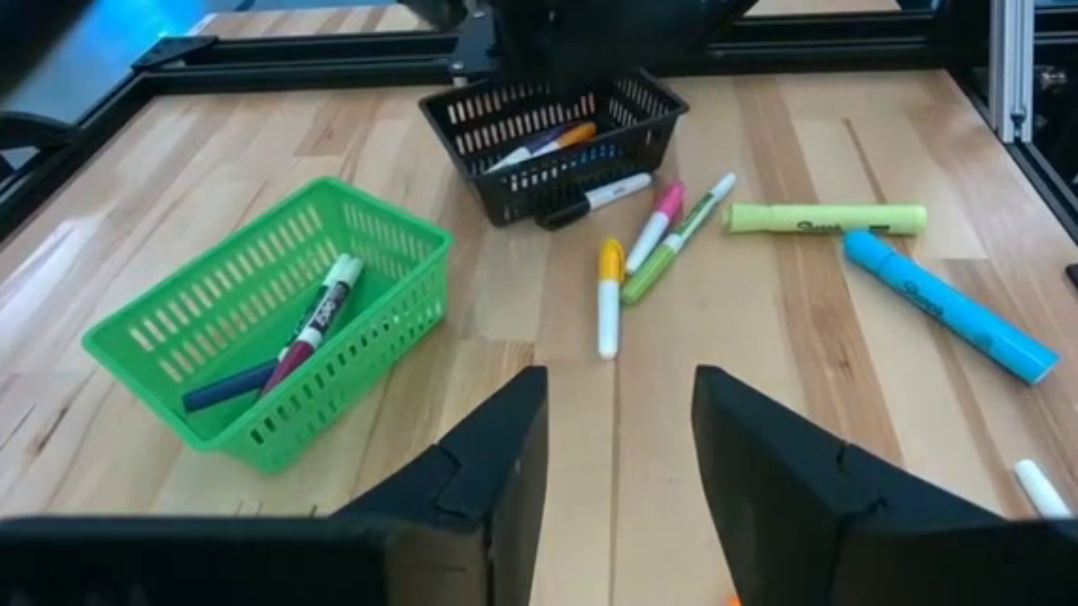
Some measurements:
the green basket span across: 6.0 inches.
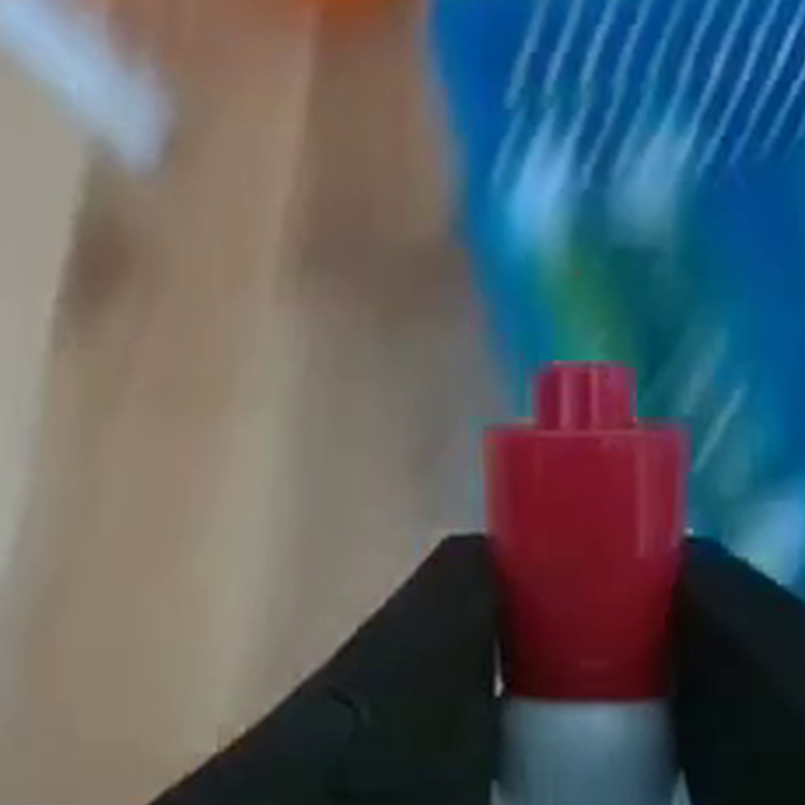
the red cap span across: 0.7 inches.
